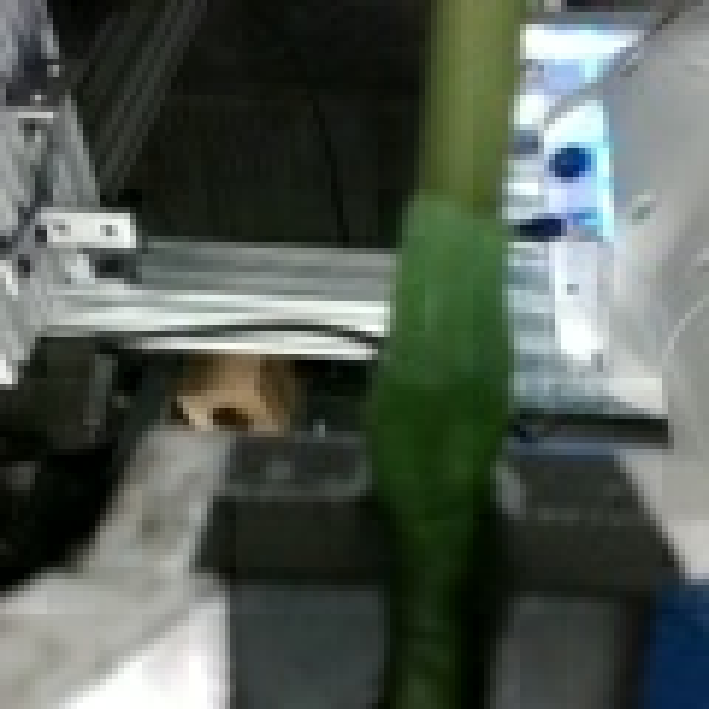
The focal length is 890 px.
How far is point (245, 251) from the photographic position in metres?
0.579

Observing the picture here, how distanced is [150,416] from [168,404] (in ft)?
0.170

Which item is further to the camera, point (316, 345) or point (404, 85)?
point (404, 85)

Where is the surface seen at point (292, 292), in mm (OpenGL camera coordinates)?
(-56, 56, -556)

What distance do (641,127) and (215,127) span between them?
118.2 centimetres

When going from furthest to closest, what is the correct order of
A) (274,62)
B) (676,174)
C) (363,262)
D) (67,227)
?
1. (274,62)
2. (363,262)
3. (67,227)
4. (676,174)

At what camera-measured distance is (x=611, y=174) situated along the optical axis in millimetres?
361

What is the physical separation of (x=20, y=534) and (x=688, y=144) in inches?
34.00

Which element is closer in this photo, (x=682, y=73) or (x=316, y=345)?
(x=682, y=73)

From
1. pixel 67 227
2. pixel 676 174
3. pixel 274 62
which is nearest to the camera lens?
pixel 676 174

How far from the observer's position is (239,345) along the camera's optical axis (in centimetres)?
57.5

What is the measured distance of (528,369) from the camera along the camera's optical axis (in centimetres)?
52.4

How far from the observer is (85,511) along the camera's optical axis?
1095mm

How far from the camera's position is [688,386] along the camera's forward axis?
11.55 inches

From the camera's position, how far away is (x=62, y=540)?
1.044 metres

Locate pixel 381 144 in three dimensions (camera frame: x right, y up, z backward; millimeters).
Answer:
(-3, 399, -1505)

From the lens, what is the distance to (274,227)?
1.506 m

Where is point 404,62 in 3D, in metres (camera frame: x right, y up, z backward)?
(0.035, 0.512, -1.439)

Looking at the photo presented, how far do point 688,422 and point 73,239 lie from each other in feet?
1.120

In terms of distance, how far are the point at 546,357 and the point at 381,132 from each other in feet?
3.471

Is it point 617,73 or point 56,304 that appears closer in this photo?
point 617,73

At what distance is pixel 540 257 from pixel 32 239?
10.46 inches

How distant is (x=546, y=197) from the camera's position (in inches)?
16.61
